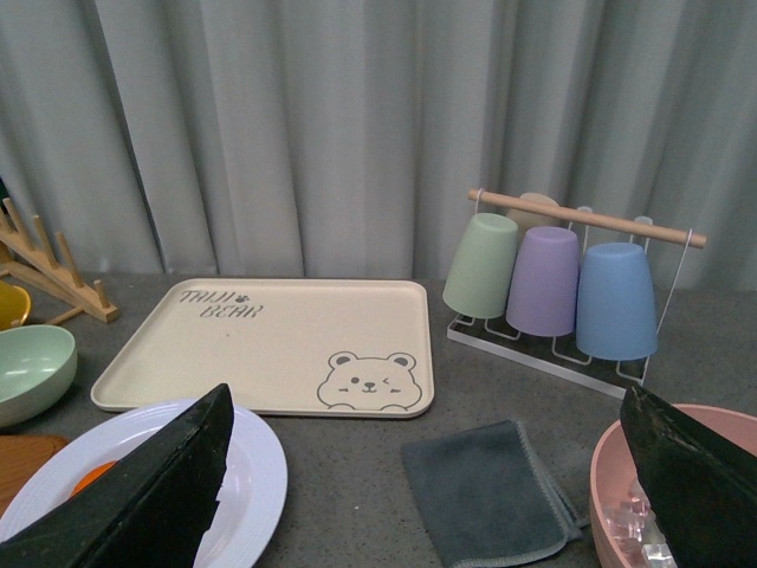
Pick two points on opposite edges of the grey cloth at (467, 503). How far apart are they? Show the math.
Physical size ≈ 12.1 cm
Edge pixels: (422, 520), (548, 474)
Size in pixels = √((548 − 422)² + (520 − 474)²) = 134 px
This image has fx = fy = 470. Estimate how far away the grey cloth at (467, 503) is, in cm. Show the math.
Distance = focal length × physical size / size in pixels = 470 × 12.1 / 134 = 42.4 cm
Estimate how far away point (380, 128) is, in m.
0.629
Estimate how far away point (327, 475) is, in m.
0.435
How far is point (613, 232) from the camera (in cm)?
51.2
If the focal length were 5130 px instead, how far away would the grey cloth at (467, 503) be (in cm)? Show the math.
Distance = focal length × physical size / size in pixels = 5130 × 12.1 / 134 = 463.2 cm
